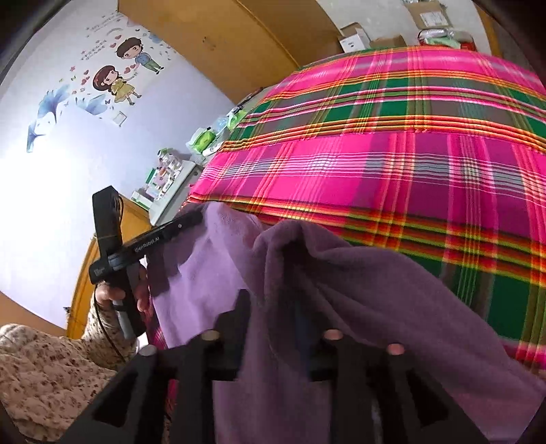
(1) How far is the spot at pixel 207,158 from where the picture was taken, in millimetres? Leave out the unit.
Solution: 883
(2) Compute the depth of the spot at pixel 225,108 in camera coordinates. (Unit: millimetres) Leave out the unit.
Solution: 1405
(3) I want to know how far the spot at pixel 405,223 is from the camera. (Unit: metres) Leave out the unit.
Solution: 0.130
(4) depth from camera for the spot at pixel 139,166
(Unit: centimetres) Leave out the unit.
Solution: 122.4
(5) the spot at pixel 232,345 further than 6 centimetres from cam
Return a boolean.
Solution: True
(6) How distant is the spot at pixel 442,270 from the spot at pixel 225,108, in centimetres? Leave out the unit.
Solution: 174.4
